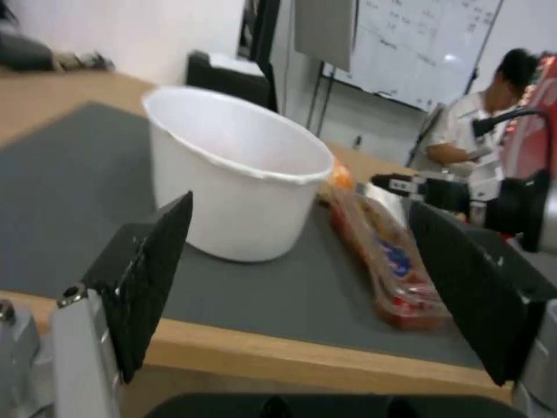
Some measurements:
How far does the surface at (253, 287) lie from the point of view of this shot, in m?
0.292
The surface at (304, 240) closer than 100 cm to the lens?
yes
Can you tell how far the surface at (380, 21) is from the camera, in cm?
270.3
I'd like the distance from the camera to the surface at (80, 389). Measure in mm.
58
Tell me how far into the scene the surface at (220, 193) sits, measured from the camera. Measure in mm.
261
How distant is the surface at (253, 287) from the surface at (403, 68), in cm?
314.6
